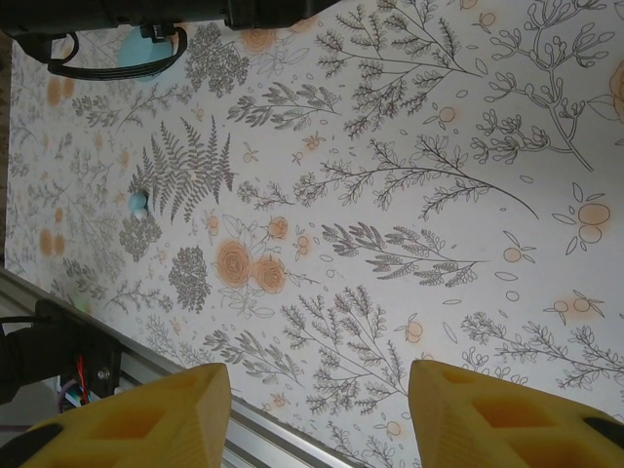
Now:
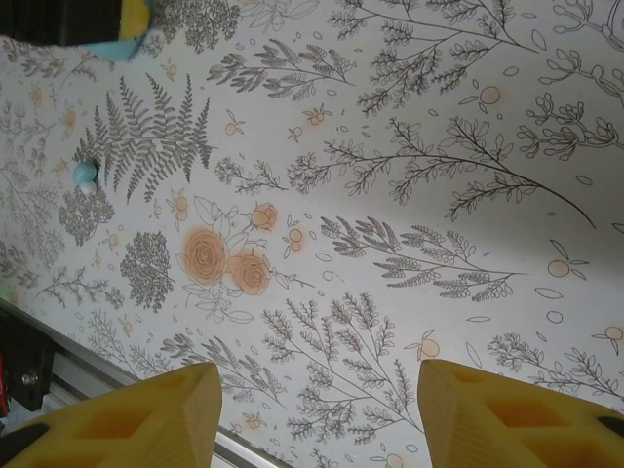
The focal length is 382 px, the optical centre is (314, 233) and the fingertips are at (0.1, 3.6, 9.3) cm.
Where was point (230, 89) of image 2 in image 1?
[245, 125]
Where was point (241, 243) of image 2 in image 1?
[261, 251]
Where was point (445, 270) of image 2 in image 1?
[422, 262]
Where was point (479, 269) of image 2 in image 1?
[449, 260]
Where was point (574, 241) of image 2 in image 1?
[523, 230]
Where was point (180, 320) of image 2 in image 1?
[217, 318]
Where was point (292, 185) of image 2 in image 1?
[297, 200]
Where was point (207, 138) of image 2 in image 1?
[230, 167]
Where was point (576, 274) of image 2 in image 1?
[527, 258]
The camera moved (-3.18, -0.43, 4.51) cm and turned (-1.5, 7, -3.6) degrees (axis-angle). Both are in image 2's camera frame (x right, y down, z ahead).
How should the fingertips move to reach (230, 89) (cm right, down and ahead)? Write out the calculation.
Same point in image 1: (245, 125)
Lens distortion: small
With the camera's turn undone = (245, 125) rotated by (1.5, -7, 3.6) degrees = (202, 105)
Disparity in x = 202 - 230 = -28 px
Pixels from centre = 202 - 314 = -112 px
Depth = (focal length * move right - pixels from centre * move ahead) / disparity = (382 * (-3.18) - (-112) * 4.51) / (-28) = (-1214.76 - (-505.12)) / (-28) = -709.64 / (-28) = 25.3 cm
Right of the camera = (x - centre x) * depth / focal length = (230 - 314) * 25.3 / 382 = -5.6 cm
Down from the camera = (y - centre y) * depth / focal length = (89 - 233) * 25.3 / 382 = -9.5 cm
Offset = (right, down, depth) - fingertips = (-5.6, -9.5, 25.3) - (0.1, 3.6, 9.3) = (-5.7, -13.1, 16.0) cm
Between the fingers? no
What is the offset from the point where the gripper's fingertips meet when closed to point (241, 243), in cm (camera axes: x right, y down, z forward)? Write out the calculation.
Same point in image 1: (261, 251)
Lens distortion: small
With the camera's turn undone = (261, 251) rotated by (1.5, -7, 3.6) degrees = (212, 236)
Disparity in x = 212 - 241 = -29 px
Pixels from centre = 212 - 314 = -102 px
Depth = (focal length * move right - pixels from centre * move ahead) / disparity = (382 * (-3.18) - (-102) * 4.51) / (-29) = (-1214.76 - (-460.02)) / (-29) = -754.74 / (-29) = 26.0 cm
Right of the camera = (x - centre x) * depth / focal length = (241 - 314) * 26.0 / 382 = -5.0 cm
Down from the camera = (y - centre y) * depth / focal length = (243 - 233) * 26.0 / 382 = 0.7 cm
Offset = (right, down, depth) - fingertips = (-5.0, 0.7, 26.0) - (0.1, 3.6, 9.3) = (-5.1, -2.9, 16.7) cm
Between the fingers? no
